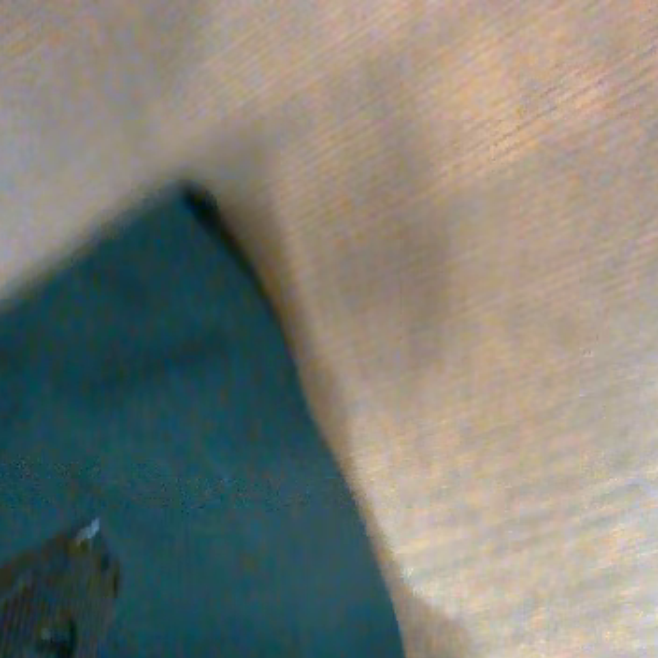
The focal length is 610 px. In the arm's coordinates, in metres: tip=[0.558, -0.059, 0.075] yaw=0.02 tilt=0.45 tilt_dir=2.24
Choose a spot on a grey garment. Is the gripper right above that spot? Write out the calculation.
Grey garment: pixel (107, 408)
Going straight down, the gripper lands at: (475, 438)
Offset right in the image: about -0.128 m
Offset up in the image: about 0.001 m
Image right, in the arm's axes = (cos(yaw), sin(yaw)) = (cos(0.02), sin(0.02)) = (1.000, 0.020)
Image up, in the arm's axes = (-sin(yaw), cos(yaw)) = (-0.020, 1.000)
Move = offset right * image right + offset up * image up = -0.128 * (1.000, 0.020) + 0.001 * (-0.020, 1.000) = (-0.128, -0.002) m
Target = tip + move = (0.558, -0.059) + (-0.128, -0.002) = (0.430, -0.061) m
Length of the move = sqrt((-0.128)^2 + (-0.002)^2) = 0.128 m
Lined up (within 0.02 m)? 0.128 >= 0.02, so no
